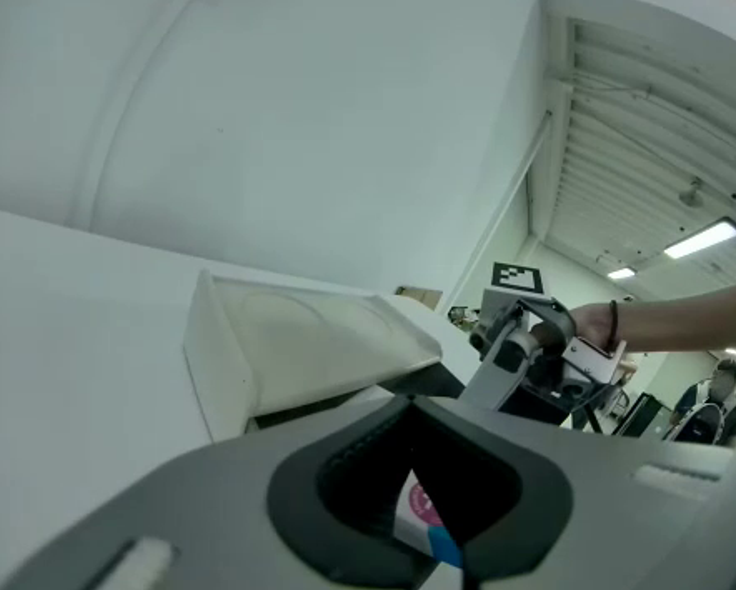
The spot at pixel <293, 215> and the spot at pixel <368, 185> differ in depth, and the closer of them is the spot at pixel <293, 215>.
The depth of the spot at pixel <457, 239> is 1428 millimetres.
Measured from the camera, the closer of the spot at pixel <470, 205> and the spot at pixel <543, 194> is the spot at pixel <470, 205>.
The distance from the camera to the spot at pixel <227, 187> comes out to 450 millimetres.
